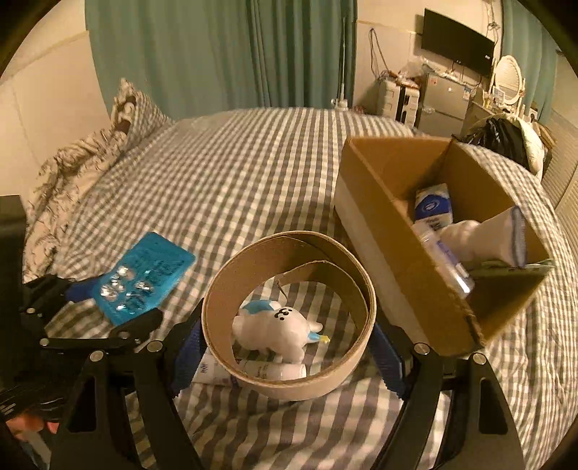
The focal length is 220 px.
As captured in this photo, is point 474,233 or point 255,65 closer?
point 474,233

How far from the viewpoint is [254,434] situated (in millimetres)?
122

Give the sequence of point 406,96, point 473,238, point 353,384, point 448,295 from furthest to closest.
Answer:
1. point 406,96
2. point 473,238
3. point 353,384
4. point 448,295

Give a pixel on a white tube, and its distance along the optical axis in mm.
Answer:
(267, 368), 159 mm

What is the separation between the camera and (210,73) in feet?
3.408

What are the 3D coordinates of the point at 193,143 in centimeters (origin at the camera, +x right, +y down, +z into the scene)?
(-21.1, -22.0, 42.7)

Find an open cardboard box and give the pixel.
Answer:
(379,202)

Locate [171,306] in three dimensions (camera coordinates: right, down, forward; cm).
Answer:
(-13.7, 7.4, 22.8)

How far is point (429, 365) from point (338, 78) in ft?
7.121

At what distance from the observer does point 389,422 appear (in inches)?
3.92

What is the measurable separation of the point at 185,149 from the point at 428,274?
0.478 meters

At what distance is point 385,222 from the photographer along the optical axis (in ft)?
0.529

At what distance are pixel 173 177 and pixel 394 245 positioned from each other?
37.2 cm

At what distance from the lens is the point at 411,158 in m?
0.234

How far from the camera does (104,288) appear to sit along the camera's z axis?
0.146m

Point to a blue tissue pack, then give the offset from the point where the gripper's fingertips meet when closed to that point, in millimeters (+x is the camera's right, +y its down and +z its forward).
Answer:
(431,204), offset (182, -86, 113)

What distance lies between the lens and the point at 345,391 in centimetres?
13.0

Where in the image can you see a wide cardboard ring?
[289, 387]

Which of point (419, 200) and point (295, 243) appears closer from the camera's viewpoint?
point (295, 243)

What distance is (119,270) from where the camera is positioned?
159mm

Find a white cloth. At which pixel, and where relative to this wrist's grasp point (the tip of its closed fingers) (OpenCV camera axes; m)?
(480, 239), offset (0.198, -0.040, 0.039)

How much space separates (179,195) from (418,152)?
357 mm
